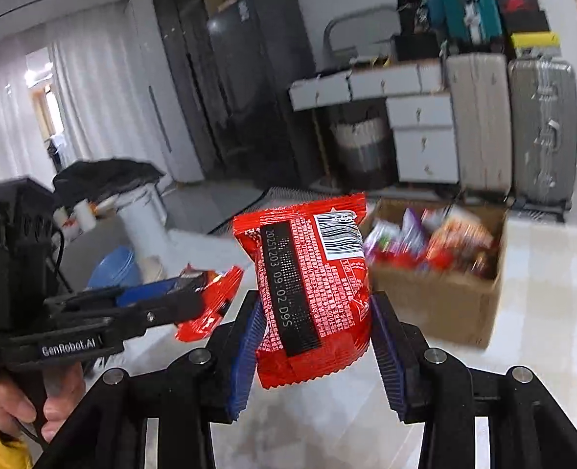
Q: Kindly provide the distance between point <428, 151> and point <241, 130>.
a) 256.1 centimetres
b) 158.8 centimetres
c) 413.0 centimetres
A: b
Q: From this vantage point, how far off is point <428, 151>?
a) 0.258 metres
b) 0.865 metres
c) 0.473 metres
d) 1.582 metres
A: d
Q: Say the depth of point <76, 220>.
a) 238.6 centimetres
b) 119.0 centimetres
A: b
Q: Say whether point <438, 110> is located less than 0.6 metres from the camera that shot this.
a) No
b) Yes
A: a
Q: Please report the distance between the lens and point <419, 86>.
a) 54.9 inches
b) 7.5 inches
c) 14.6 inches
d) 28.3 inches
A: a
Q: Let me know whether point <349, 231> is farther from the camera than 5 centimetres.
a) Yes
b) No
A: a
